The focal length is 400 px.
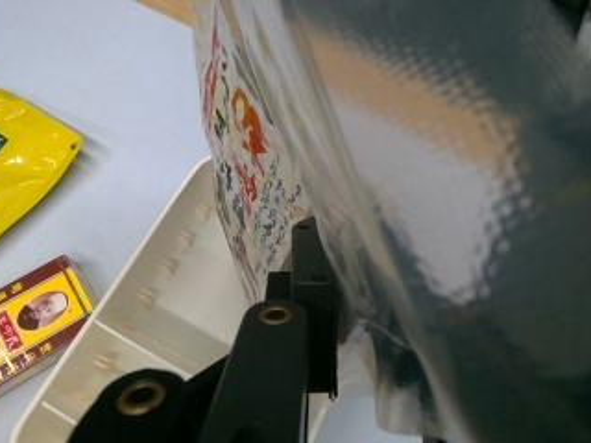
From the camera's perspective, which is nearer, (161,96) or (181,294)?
(181,294)

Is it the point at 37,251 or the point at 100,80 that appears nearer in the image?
the point at 37,251

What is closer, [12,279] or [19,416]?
[19,416]

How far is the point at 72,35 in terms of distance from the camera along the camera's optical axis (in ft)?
1.255

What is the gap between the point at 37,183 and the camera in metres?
0.316

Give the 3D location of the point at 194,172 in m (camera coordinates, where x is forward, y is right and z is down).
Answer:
(0.285, -0.071, -0.034)

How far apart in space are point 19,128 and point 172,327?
0.687ft

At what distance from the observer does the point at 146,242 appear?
265mm

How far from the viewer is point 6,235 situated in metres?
0.311

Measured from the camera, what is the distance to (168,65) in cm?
37.9

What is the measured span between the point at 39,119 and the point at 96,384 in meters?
0.220

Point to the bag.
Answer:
(431, 185)

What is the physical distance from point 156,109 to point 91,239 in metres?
0.127

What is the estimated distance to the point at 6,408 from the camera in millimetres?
270

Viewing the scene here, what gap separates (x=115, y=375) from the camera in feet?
0.907

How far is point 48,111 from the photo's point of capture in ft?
1.155

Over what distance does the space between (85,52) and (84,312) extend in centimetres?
24.9

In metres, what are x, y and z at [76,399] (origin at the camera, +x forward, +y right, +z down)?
(0.252, -0.136, 0.111)
